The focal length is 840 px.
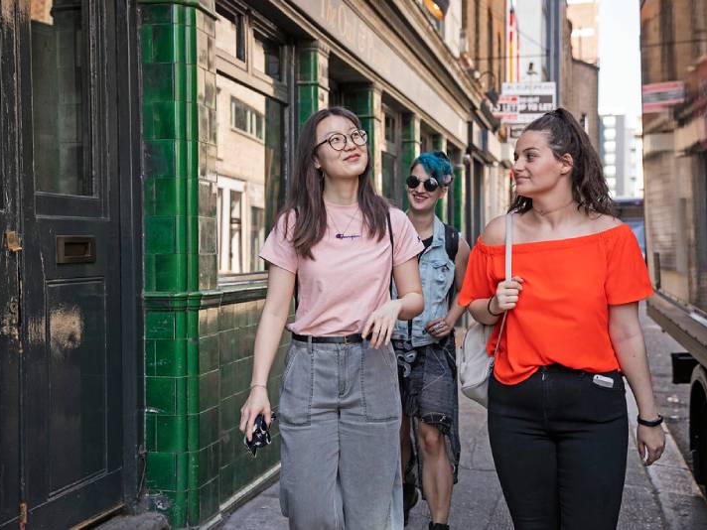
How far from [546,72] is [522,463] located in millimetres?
31302

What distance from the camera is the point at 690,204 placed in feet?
15.8

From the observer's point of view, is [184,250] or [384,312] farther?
[184,250]

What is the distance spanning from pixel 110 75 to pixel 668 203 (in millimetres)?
3637

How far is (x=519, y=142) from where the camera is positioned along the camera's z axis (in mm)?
2911

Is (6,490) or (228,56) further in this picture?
(228,56)

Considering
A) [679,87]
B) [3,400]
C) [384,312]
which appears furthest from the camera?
[679,87]

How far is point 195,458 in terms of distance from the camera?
14.6 feet

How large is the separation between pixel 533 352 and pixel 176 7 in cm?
270

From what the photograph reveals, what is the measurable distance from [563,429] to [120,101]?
280 centimetres

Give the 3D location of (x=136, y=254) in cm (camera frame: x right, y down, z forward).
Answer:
(-113, -5, 439)

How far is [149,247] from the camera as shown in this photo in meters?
4.41

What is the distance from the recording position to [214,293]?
4.60 meters

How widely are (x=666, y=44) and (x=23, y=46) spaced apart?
3.96 m

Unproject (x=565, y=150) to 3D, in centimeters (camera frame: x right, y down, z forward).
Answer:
(72, -39, 286)

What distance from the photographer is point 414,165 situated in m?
4.48

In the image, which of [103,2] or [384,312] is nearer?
[384,312]

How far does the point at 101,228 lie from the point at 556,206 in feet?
7.58

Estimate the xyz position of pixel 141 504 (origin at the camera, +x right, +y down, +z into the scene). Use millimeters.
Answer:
(-1109, 1255, 4409)

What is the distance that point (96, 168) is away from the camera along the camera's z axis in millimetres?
4156

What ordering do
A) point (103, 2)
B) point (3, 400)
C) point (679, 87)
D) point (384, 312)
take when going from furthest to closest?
point (679, 87)
point (103, 2)
point (3, 400)
point (384, 312)

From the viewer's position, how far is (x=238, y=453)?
5.11 m

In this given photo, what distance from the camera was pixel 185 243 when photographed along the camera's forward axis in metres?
4.40
